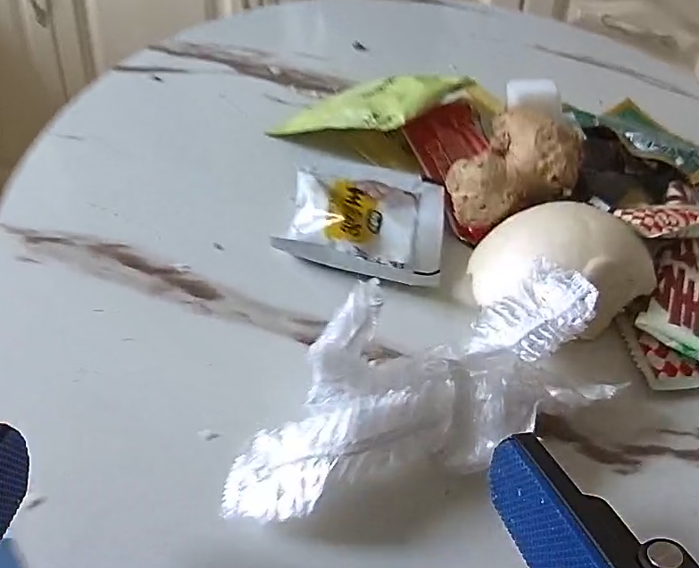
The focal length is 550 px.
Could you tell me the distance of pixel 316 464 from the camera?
0.15 m

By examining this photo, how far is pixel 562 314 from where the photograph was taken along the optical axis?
18.3 cm

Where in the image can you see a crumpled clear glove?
(398,399)

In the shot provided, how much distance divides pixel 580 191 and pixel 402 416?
16.0cm

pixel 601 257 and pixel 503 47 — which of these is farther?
pixel 503 47

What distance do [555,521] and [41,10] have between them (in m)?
1.05

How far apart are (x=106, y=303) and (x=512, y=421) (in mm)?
163

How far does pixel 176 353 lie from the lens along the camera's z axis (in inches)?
8.02

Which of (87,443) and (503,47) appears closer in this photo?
(87,443)

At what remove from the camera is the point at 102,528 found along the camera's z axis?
15.3cm

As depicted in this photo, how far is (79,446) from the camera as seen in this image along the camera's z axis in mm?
172

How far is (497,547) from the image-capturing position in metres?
0.16

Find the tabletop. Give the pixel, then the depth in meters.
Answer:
(166,149), 0.296 meters

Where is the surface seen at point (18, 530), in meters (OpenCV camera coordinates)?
(-0.104, 0.082, 0.146)

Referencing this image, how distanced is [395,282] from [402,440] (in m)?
0.09

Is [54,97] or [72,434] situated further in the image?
[54,97]

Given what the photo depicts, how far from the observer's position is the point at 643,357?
21.7 cm

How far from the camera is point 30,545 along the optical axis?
14.4 centimetres

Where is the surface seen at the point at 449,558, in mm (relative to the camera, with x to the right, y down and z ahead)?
(34, 85, 161)
